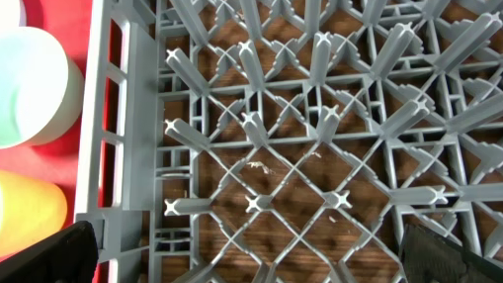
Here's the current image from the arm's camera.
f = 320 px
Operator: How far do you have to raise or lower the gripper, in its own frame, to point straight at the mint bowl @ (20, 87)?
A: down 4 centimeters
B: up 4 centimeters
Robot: A
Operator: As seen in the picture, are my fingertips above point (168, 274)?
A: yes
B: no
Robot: A
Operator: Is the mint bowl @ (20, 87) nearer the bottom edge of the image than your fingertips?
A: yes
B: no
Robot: B
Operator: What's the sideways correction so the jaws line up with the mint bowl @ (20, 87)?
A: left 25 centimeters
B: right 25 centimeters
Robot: A
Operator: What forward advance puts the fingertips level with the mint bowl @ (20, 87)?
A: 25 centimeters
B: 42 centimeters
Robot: A
